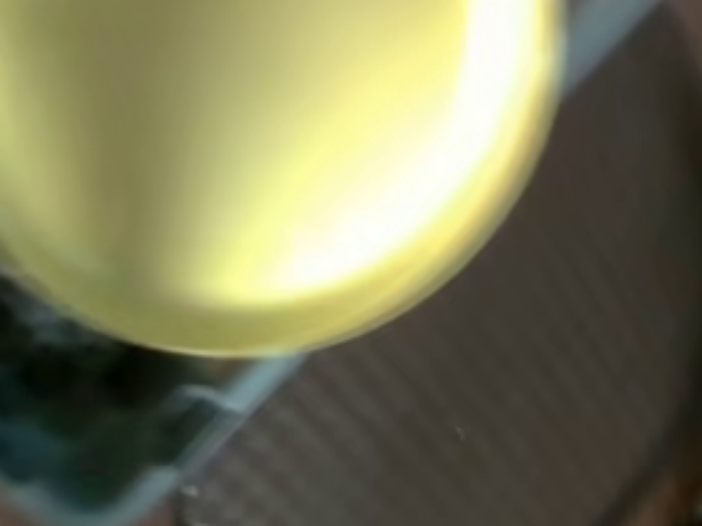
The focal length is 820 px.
How far is the surface at (625, 255) from me, looking through this camera? Roughly is fine.
~528 mm
which of the surface at (215, 393) and the surface at (295, 517) does the camera see from farther away
the surface at (295, 517)
The surface at (328, 497) is it farther from camera than the plate at (242, 74)? (yes/no)
yes
If I'm looking through this camera, how far away is the surface at (305, 1)? Roughly is fine.
~256 mm
how far away is the surface at (305, 1) from the plate at (242, 74)
Roughly is fine.
~30 mm
